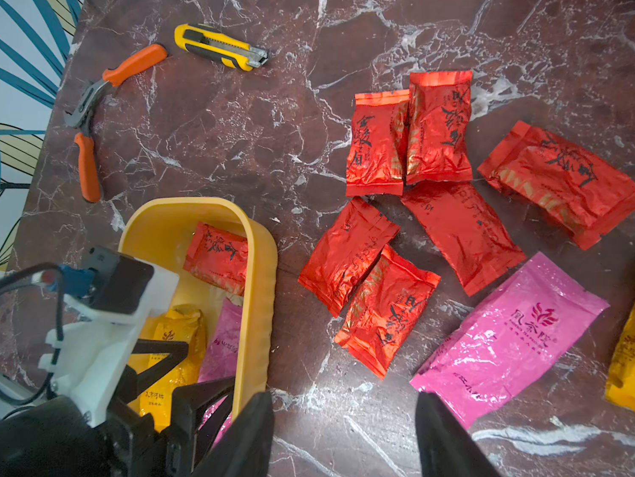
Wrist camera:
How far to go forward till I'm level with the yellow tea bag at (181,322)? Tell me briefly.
Close to 7.1 inches.
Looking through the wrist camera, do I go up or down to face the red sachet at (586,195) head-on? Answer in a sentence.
Go up to aim at the red sachet at (586,195).
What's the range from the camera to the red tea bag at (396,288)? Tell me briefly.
Estimated at 9.7 inches.
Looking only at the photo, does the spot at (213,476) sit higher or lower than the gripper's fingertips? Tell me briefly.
The spot at (213,476) is lower in the photo.
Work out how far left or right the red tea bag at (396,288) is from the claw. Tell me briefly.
Probably 1.8 inches to the right.
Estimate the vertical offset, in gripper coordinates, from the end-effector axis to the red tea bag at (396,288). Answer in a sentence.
The up/down offset of the red tea bag at (396,288) from the tool axis, in the gripper frame, is 2.2 inches down.
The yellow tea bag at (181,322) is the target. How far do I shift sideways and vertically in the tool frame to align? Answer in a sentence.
To line the gripper up with the yellow tea bag at (181,322) in its own frame, it should move 7.0 inches to the left and 4.9 inches down.
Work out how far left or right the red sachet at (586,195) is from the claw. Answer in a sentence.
My estimate is 7.0 inches to the right.
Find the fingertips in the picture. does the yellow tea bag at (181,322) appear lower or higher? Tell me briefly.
In the picture, the yellow tea bag at (181,322) appears higher than the fingertips.
